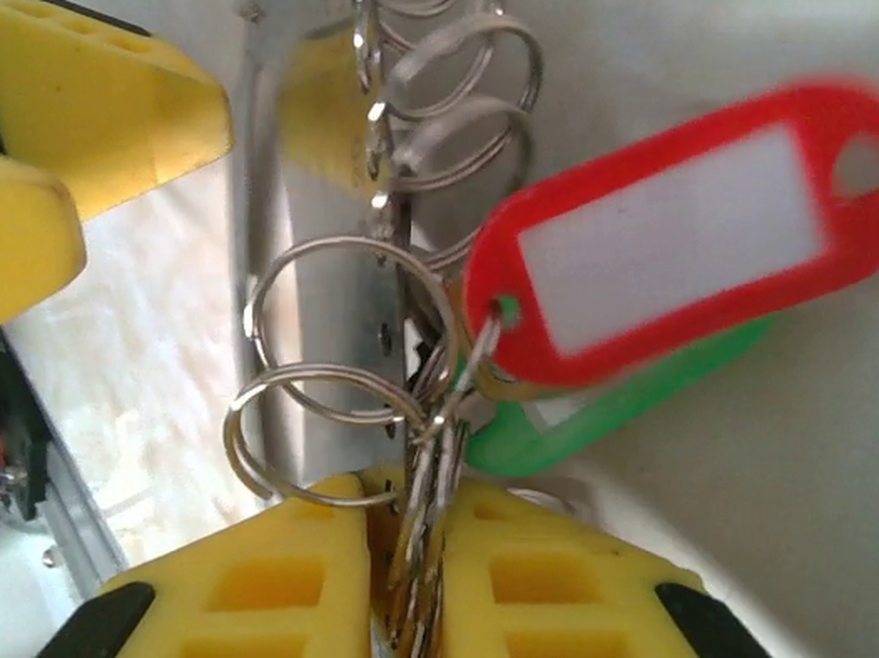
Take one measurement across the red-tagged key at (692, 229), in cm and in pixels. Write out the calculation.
Actual size ≈ 2.1 cm
Edge pixels: (657, 135), (729, 326)
Size in the image = sqrt((729 - 657)^2 + (326 - 135)^2) = 204 px
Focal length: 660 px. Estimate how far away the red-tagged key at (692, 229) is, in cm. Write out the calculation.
Distance from the camera = focal length * actual size / size in the image = 660 * 2.1 / 204 = 6.8 cm
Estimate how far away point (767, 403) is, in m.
0.08
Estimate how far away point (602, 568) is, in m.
0.07
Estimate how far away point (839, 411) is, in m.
0.08
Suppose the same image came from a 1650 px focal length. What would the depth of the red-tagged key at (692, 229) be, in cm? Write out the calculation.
Distance from the camera = focal length * actual size / size in the image = 1650 * 2.1 / 204 = 17.0 cm
